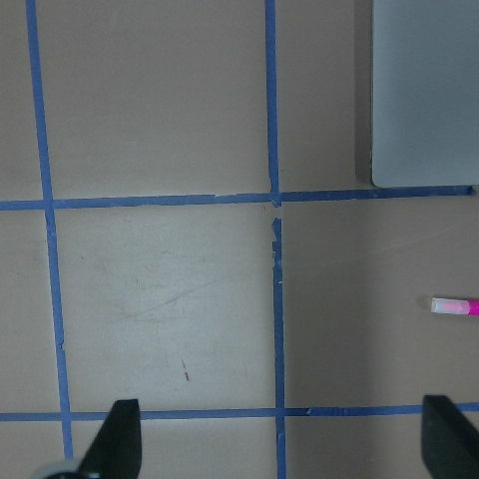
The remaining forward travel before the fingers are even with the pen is 12.9 inches.
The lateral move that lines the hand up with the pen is 8.1 inches to the right.
